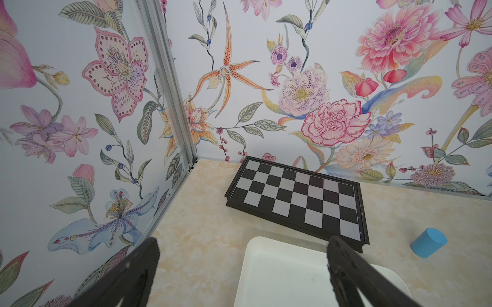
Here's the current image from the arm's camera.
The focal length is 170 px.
How much approach distance remains between the fingertips and the small blue cylinder @ (433, 239)?
Answer:
0.151m
Which way must you shift to be aligned with the small blue cylinder @ (433, 239): left or right?
Answer:
right
Let me know if the black-and-grey chequered board @ (311, 201) or the white tray @ (284, 278) is nearer to the fingertips.
Answer:
the white tray
